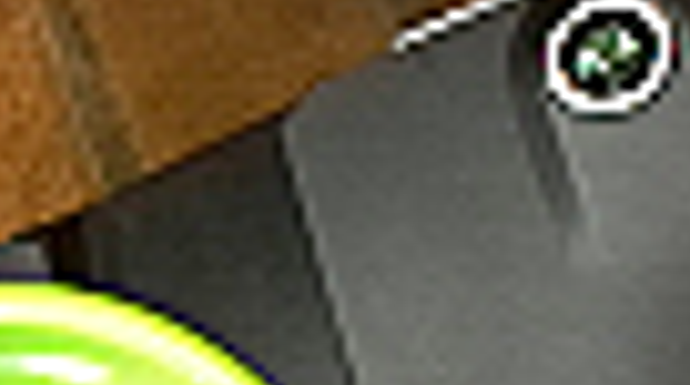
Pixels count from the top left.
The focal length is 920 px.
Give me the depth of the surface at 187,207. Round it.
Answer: ~60 centimetres.
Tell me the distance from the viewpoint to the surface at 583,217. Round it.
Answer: ~46 centimetres.
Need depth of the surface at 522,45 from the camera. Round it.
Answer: ~48 centimetres.
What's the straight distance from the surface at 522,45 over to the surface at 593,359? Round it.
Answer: ~16 centimetres.
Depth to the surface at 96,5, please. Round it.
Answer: ~91 centimetres.
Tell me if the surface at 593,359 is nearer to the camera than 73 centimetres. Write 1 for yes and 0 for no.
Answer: 1
